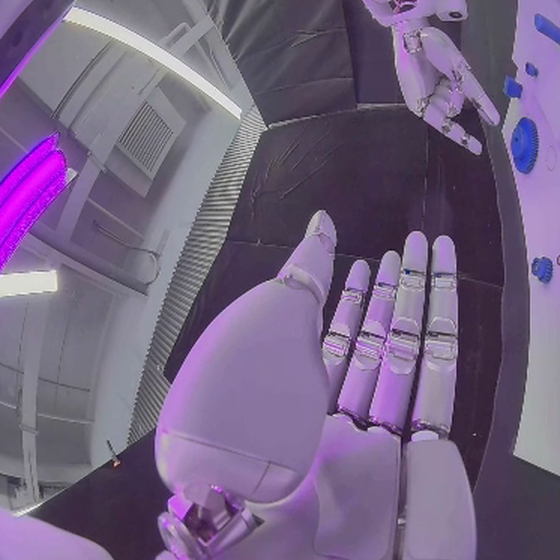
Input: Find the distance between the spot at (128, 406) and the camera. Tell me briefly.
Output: It's 116.7 cm away.
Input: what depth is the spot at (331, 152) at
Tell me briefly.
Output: Maybe 94.8 cm.
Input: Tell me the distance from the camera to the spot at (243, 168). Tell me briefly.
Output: Its depth is about 130.0 cm.
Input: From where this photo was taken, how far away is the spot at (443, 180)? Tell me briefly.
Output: I'd estimate 61.0 cm.
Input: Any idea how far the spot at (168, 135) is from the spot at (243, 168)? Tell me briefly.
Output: Looks like 94.1 cm.
